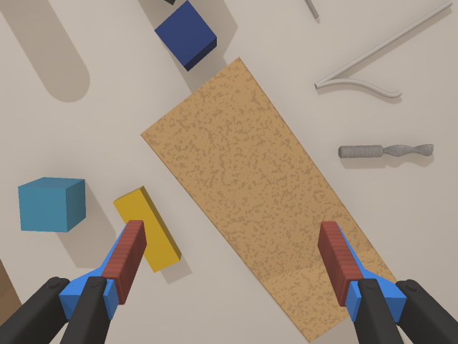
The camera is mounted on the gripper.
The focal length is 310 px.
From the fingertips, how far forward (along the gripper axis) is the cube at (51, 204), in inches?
2.8 inches
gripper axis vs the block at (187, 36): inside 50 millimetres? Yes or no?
No
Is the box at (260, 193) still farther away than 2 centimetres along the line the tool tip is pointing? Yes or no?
Yes
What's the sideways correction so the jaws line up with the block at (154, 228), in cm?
Left: 6.4 centimetres
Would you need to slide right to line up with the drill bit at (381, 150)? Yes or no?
Yes
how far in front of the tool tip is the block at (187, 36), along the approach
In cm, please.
11.0 centimetres
